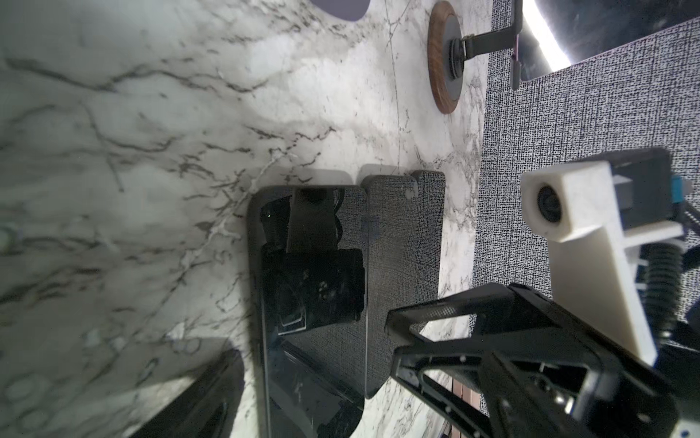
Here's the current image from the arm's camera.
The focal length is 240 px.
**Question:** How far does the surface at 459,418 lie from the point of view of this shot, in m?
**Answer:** approximately 0.117 m

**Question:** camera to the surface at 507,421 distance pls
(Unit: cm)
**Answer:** approximately 7.9 cm

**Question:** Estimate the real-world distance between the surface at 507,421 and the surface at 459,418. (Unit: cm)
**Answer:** approximately 4.6 cm

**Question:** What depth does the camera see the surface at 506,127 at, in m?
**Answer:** approximately 0.488 m

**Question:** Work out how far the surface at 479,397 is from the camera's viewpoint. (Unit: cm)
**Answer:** approximately 34.4 cm

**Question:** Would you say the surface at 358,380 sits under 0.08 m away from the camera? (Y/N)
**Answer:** N

